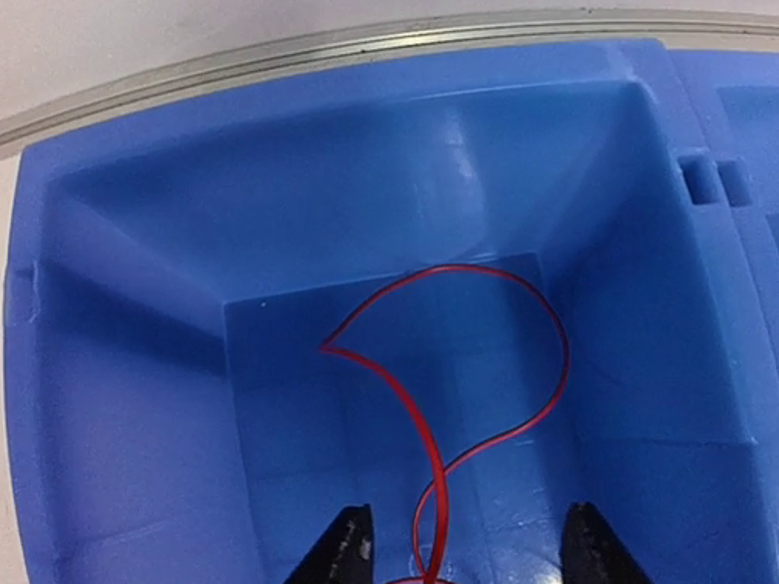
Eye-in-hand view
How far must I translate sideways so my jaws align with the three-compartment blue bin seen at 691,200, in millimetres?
It comes to 45 mm to the right.
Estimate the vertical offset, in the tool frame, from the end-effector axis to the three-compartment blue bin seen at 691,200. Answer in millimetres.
In the end effector's frame, the vertical correction needed to align with the three-compartment blue bin seen at 691,200 is 56 mm up.
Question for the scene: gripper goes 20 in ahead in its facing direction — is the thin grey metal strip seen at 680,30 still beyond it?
No.
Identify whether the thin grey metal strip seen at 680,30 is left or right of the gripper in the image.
I'm going with right.
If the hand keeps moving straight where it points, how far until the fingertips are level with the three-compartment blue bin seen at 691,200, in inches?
The three-compartment blue bin seen at 691,200 is 1.4 in ahead.
